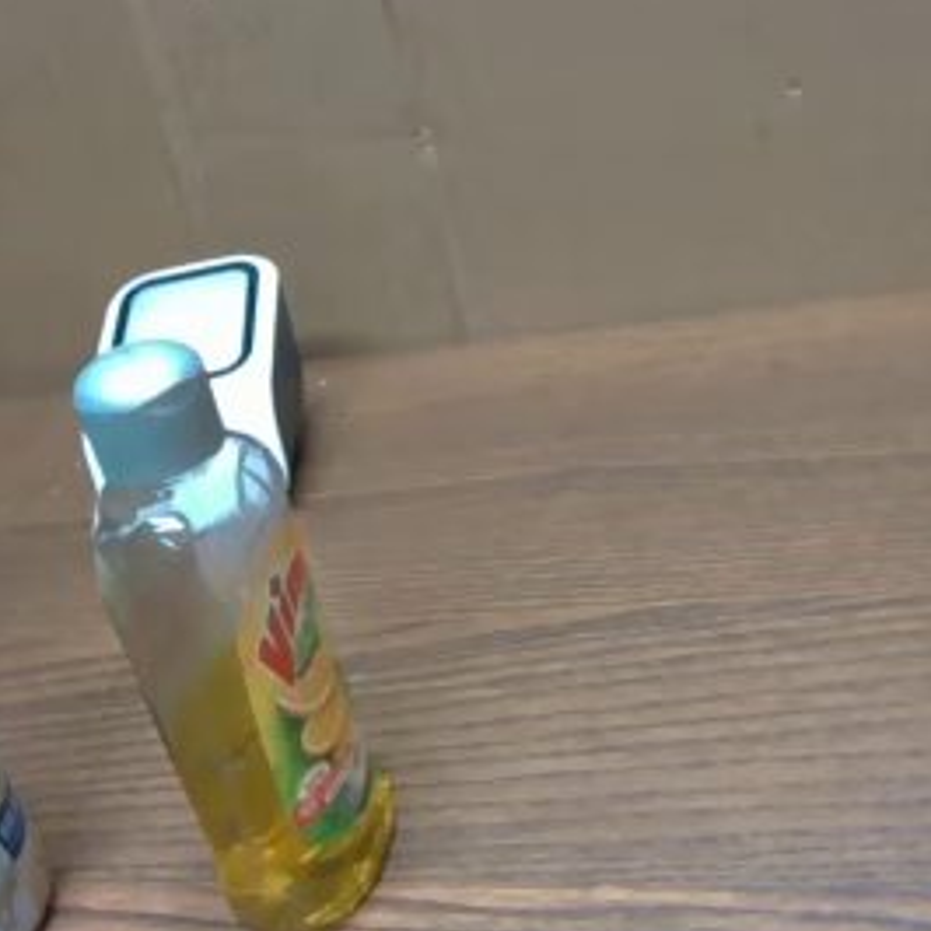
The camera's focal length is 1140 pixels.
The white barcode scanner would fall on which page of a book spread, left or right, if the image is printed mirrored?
Right
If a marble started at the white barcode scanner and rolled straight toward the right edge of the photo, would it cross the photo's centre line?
Yes
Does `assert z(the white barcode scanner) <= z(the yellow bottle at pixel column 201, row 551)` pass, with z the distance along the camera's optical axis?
No
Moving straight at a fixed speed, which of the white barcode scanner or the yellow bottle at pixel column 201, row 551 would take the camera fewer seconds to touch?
The yellow bottle
